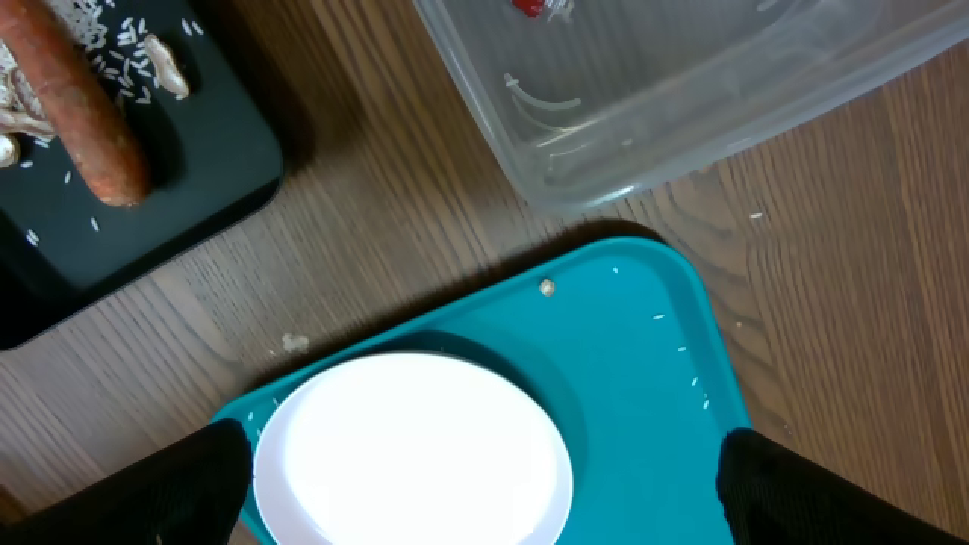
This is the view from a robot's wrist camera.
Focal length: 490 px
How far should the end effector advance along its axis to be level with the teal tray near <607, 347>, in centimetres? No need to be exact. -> 17
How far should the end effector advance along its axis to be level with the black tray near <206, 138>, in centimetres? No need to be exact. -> 17
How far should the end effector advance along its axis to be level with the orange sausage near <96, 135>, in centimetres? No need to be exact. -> 15
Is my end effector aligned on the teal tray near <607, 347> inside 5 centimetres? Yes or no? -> no
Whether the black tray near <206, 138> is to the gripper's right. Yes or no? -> no
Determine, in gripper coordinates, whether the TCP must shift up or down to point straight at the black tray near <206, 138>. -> up
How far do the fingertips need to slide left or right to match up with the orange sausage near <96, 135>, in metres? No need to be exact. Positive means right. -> -0.17
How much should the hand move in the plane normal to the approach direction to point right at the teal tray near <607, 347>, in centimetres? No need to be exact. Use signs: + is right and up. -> [7, -9]
